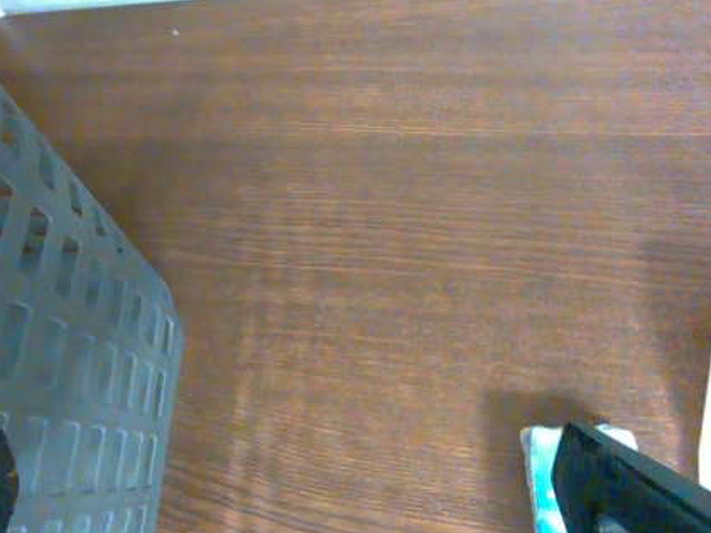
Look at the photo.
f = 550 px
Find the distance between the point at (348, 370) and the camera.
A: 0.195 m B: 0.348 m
B
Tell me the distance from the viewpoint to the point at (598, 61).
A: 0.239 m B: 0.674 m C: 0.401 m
C
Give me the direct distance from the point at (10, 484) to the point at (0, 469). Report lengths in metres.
0.007 m
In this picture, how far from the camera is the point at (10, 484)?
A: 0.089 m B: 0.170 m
A
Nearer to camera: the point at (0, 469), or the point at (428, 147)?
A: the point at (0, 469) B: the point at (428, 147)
A
